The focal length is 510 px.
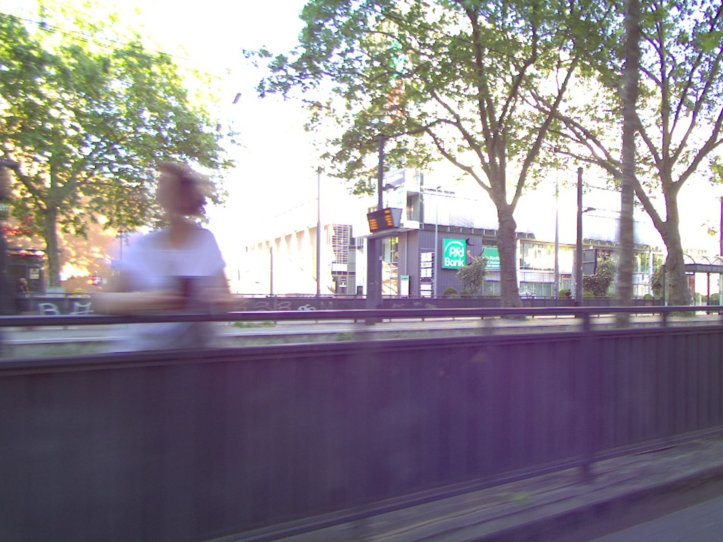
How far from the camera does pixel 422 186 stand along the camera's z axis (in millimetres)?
44954

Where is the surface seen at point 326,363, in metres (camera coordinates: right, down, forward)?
(-0.58, 1.50, 8.65)

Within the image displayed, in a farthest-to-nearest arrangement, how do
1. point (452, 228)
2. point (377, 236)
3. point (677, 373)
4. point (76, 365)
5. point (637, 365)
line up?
1. point (452, 228)
2. point (377, 236)
3. point (76, 365)
4. point (677, 373)
5. point (637, 365)

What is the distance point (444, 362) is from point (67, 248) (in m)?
48.6

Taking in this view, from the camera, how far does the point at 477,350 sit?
33.0ft

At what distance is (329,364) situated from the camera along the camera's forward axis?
8.33 m

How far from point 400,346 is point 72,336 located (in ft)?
21.1

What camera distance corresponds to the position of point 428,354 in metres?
9.61

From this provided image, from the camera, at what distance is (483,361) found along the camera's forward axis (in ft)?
29.7

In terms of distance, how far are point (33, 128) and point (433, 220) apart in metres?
29.9

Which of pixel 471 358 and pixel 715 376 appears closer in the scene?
pixel 715 376

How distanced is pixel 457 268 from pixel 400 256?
9.17 m

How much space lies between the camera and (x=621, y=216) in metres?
3.67

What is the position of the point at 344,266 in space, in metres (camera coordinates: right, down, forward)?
(-2.09, -0.57, 67.56)

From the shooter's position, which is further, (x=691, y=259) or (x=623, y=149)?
(x=691, y=259)

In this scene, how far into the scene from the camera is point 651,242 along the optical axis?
59.2 meters

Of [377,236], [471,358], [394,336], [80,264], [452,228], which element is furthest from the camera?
[80,264]

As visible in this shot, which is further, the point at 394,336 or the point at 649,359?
the point at 394,336

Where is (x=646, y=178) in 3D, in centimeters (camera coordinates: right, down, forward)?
(1611, -506, 2721)

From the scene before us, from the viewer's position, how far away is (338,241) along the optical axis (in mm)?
67574

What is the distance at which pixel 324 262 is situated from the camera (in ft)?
222

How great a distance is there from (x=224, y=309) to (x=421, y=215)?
43595mm

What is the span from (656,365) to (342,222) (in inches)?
2553
